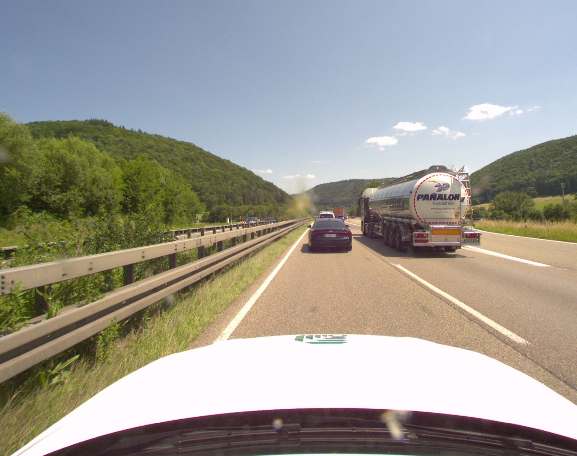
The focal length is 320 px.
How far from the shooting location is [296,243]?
1712 cm

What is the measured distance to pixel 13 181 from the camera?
89.0 feet

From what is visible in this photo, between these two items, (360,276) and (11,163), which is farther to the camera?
(11,163)

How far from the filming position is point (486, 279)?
7156 mm

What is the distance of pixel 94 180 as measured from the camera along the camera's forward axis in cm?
3936

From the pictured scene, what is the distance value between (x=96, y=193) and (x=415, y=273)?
39.7m

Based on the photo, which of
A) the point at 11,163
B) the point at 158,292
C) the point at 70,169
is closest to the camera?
the point at 158,292

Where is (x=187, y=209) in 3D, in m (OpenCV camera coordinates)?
(-19.21, -3.56, 64.18)

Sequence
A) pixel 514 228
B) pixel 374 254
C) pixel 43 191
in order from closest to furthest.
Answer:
1. pixel 374 254
2. pixel 514 228
3. pixel 43 191

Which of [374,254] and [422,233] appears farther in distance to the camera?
[374,254]

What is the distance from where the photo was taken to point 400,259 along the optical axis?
10.5m

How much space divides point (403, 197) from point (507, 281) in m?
6.42

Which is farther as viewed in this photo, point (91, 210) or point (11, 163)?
point (91, 210)

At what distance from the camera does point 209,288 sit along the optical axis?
5963 millimetres

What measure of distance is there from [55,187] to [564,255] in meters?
42.4

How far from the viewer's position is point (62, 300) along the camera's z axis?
3.37m

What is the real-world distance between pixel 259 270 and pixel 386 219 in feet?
33.9

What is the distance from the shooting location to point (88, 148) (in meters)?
40.2

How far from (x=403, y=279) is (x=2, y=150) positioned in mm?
33656

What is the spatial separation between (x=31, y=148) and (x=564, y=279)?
35.2m

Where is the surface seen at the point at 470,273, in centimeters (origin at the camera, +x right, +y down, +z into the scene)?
(460, 114, 775)

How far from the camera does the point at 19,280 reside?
2.75m

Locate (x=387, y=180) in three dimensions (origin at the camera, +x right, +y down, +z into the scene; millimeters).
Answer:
(5989, -2769, 18547)
